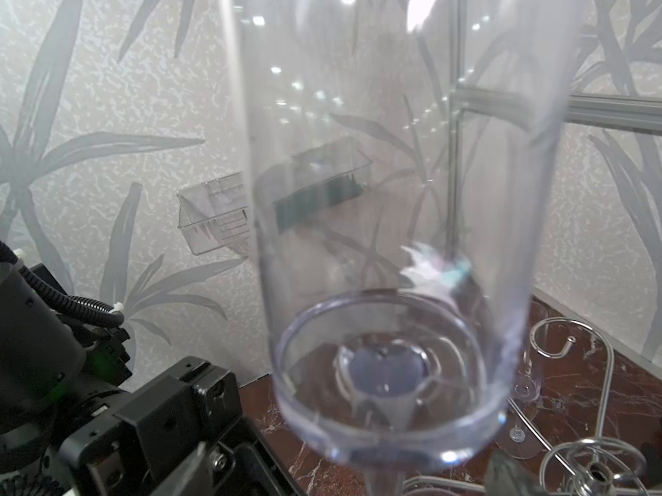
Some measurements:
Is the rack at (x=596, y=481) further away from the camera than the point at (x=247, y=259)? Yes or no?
No
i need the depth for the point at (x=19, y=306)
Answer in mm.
165 millimeters
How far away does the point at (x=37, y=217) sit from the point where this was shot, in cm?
59.3 centimeters
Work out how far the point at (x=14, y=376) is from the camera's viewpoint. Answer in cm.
16.1 centimeters
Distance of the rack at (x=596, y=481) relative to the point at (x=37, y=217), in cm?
77.4 centimeters
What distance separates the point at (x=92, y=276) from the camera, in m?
0.654 meters
